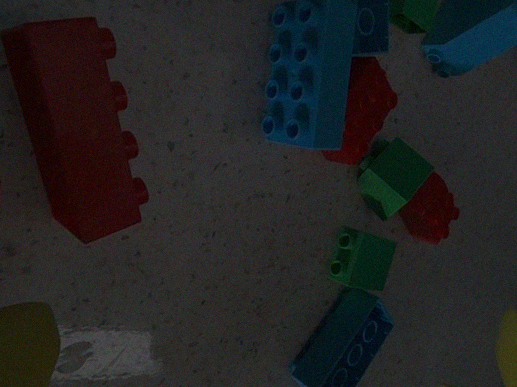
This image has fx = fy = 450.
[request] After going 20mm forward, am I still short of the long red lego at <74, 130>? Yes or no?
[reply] Yes.
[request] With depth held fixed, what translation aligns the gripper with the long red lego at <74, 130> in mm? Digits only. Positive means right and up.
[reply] (-56, +25)
